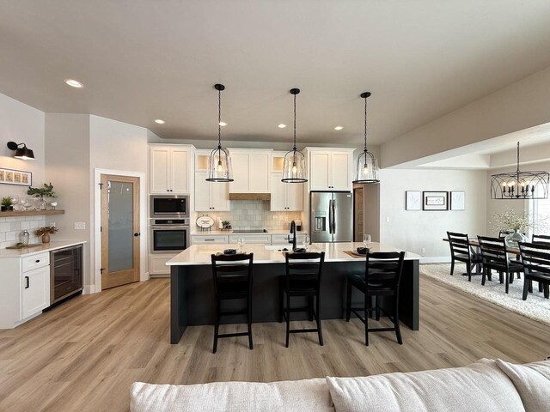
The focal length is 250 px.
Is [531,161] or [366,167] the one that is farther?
[531,161]

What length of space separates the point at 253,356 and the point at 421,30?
342 centimetres

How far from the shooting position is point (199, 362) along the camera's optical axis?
7.93 ft

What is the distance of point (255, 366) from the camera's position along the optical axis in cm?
234

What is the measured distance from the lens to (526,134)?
320 centimetres

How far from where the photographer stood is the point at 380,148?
20.6 feet

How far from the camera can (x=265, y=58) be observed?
2.57m

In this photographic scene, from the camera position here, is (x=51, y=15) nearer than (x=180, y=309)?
Yes

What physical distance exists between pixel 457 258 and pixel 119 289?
21.8 ft

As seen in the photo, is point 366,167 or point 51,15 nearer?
point 51,15

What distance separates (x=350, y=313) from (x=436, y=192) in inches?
196

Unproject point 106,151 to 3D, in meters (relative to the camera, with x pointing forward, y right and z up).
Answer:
(4.47, -3.04, 0.99)

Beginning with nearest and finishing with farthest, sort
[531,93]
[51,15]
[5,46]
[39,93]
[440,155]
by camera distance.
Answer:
[51,15]
[5,46]
[531,93]
[39,93]
[440,155]

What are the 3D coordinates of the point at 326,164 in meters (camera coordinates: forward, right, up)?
(5.47, 1.15, 0.92)

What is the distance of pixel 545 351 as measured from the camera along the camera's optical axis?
101 inches

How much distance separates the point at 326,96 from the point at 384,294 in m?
2.68

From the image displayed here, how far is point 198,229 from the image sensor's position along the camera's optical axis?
18.5 feet

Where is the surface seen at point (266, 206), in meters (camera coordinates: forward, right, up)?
(5.88, -0.19, -0.01)

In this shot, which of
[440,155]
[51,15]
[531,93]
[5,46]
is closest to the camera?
[51,15]

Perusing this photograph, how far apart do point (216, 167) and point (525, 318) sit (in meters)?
4.63

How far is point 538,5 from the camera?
1.88 metres

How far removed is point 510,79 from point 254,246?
3869mm

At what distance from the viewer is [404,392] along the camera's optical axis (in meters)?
0.92
